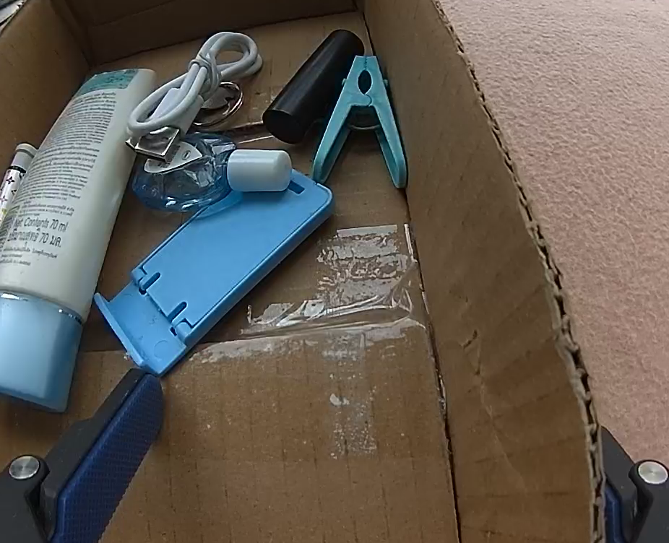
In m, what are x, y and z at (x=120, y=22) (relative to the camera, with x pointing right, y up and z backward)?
(-0.110, 0.126, -0.183)

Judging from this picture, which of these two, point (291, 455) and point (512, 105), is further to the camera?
point (512, 105)

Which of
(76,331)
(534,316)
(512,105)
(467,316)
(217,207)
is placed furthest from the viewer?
(512,105)

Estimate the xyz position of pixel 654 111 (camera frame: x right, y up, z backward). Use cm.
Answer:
(14.4, 7.0, -15.4)

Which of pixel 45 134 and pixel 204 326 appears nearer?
pixel 204 326

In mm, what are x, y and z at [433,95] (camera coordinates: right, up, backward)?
(25, 44, -104)

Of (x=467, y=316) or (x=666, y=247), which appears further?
(x=666, y=247)

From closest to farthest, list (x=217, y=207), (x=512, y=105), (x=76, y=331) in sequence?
(x=76, y=331), (x=217, y=207), (x=512, y=105)

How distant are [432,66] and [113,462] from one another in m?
0.12

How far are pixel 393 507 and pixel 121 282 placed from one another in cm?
10.7

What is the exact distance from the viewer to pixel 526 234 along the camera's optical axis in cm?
6.7

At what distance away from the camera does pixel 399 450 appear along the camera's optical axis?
0.348ft

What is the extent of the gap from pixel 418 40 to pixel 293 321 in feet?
0.28

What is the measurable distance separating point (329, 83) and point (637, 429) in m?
0.15

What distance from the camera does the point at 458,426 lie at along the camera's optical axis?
0.10m

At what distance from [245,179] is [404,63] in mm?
61

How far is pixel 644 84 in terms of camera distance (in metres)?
0.16

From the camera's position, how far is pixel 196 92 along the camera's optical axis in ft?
0.45

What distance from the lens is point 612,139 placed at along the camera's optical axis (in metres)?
0.15

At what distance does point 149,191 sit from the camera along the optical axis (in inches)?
5.44

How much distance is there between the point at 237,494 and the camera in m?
0.10

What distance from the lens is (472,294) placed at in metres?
0.09

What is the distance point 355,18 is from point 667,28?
0.19 meters
